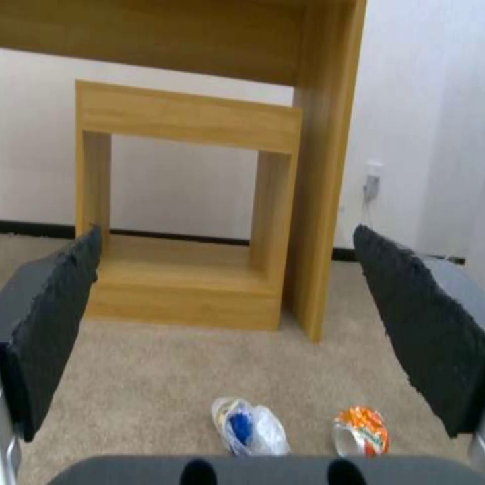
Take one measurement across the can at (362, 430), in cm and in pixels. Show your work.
Physical span: about 9.6 cm
Endpoints: (332, 432), (387, 430)
Span in the image = sqrt((387 - 332)^2 + (432 - 430)^2) = 55 px
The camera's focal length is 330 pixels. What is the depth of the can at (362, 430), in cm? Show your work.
Depth = focal length * physical span / span in the image = 330 * 9.6 / 55 = 57.6 cm
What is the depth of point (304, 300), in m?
0.93
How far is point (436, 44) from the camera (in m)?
1.35
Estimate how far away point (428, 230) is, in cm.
154.4
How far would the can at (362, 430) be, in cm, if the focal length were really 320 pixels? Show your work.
Depth = focal length * physical span / span in the image = 320 * 9.6 / 55 = 55.9 cm
